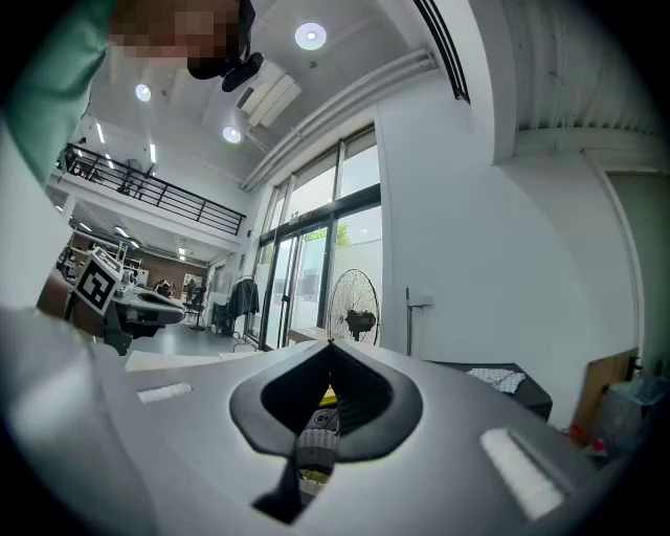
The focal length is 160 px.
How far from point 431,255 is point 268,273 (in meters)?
3.17

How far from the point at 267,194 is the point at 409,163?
4.21 meters

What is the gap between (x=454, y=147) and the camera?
1.14m

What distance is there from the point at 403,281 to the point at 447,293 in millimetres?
367

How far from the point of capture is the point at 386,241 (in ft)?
4.79

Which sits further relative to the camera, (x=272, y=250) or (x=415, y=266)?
(x=272, y=250)

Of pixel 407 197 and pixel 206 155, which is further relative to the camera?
pixel 206 155

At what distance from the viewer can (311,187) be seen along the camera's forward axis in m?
3.26

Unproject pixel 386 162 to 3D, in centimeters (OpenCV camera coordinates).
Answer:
(66.9, -120.8, 166.0)

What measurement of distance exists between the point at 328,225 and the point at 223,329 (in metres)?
3.74

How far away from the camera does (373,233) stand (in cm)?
198.7

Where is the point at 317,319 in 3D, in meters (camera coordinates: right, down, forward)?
(-0.187, 0.790, 2.140)

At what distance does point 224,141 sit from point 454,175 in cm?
596.0

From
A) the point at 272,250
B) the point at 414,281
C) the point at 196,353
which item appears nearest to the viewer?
the point at 414,281

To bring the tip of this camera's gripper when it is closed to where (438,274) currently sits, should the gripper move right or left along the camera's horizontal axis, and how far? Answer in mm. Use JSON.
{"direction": "right", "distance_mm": 842}

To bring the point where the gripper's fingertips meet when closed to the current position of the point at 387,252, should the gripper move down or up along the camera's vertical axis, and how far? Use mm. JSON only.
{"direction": "up", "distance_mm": 152}

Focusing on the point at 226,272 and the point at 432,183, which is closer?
the point at 432,183

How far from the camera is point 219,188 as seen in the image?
420.1cm

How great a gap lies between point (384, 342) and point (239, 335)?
11.938ft

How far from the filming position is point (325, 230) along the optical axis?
101.59 inches

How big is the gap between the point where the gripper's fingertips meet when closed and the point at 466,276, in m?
1.31

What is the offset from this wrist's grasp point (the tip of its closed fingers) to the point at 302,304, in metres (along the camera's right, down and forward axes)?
(-0.464, 0.607, 2.393)

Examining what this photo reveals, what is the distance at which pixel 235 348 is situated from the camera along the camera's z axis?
266.1 centimetres

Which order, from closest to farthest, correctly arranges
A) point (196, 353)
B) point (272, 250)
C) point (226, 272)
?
point (196, 353)
point (272, 250)
point (226, 272)

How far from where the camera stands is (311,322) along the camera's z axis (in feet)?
7.46

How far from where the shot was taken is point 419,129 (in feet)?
4.71

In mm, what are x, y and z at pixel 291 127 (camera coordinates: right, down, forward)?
(-1024, -3539, 3306)
